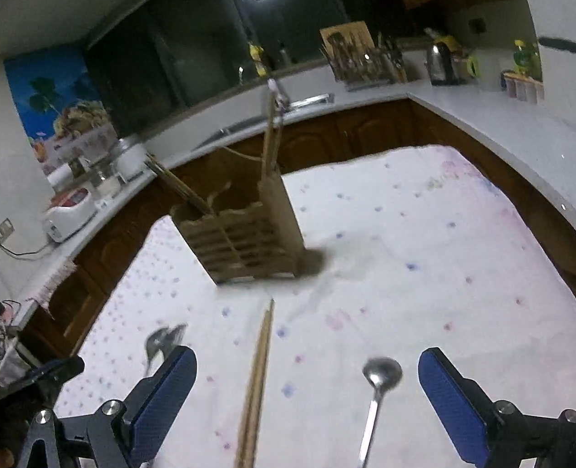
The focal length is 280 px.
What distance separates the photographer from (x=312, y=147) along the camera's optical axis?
3.873 feet

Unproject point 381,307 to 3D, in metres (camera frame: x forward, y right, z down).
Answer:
(0.257, 0.092, 0.071)

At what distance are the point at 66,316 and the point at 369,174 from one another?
1087 millimetres

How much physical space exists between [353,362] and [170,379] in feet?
0.592

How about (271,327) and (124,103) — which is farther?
(124,103)

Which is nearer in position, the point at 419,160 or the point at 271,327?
the point at 271,327

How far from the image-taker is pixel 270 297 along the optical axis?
324 millimetres

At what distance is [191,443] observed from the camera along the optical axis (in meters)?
0.197

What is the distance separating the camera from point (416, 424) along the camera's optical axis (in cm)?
15.4

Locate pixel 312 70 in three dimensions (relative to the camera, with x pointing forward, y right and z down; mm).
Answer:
(1501, 131, -1003)

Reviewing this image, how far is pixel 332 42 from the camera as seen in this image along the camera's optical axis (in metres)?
1.261

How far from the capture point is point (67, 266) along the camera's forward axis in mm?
806

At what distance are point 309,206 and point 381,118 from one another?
2.671 ft

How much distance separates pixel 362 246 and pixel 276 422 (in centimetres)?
22.7

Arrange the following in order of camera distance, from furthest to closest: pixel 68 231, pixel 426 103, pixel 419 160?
pixel 68 231 → pixel 426 103 → pixel 419 160

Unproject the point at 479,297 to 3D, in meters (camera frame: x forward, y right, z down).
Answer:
(0.218, 0.183, 0.056)

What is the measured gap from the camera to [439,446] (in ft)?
0.435

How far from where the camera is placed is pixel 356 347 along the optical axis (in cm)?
23.1

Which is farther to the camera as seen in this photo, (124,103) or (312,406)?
(124,103)

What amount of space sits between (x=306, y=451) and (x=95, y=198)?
5.369 ft

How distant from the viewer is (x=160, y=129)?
1866 millimetres

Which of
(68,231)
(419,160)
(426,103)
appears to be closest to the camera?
(419,160)

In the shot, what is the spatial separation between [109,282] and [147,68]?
5.717 feet
